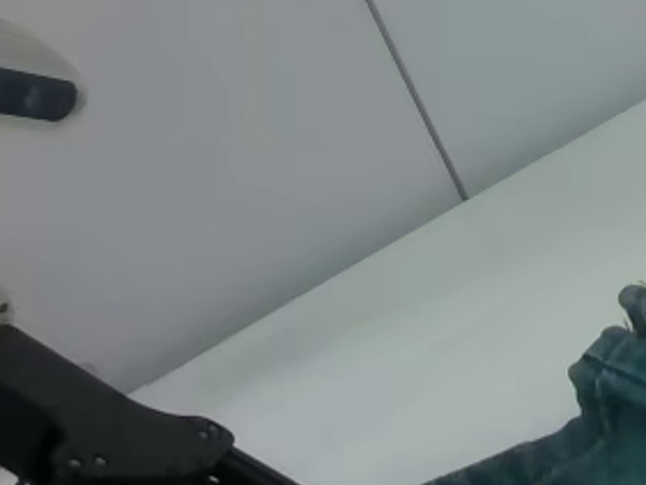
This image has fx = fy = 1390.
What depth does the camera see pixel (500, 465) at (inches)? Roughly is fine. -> 18in from the camera.
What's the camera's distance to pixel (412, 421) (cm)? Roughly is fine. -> I'd say 59cm.
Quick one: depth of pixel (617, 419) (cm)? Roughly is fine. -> Roughly 45cm.
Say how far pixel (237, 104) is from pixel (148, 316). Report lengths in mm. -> 136mm or so.
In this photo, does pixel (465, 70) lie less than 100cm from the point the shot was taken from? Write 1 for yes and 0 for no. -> 1
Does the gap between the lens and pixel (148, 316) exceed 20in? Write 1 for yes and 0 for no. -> 1
